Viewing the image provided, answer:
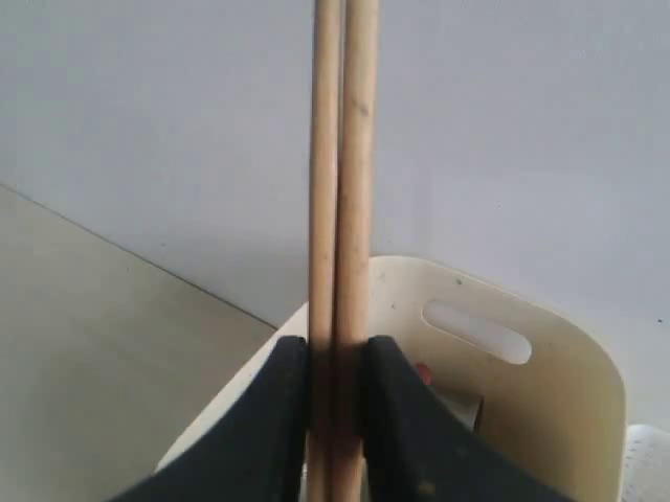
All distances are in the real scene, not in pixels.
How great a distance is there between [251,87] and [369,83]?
0.969 feet

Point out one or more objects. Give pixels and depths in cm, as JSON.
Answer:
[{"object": "cream bin", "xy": [503, 366], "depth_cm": 35.8}, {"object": "wooden chopsticks", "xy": [344, 178], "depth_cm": 10.0}]

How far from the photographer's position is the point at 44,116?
536 mm

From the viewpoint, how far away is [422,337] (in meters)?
0.39

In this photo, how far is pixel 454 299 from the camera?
0.36m

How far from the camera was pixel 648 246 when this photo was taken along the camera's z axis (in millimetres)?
281

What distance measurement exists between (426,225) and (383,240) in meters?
0.04

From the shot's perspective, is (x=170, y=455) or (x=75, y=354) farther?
(x=75, y=354)

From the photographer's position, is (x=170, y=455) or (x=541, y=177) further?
(x=541, y=177)

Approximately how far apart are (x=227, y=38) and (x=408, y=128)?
0.15 metres

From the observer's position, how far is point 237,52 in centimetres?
36.8

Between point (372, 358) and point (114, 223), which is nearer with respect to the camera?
point (372, 358)

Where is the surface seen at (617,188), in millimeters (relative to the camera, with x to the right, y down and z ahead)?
(150, -22, 275)

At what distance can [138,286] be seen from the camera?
1.740 ft

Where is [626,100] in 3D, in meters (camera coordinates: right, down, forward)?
(0.143, -0.063, 0.254)

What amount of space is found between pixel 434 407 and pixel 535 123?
234 mm

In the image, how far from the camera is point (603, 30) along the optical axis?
246mm

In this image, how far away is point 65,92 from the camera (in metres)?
0.50
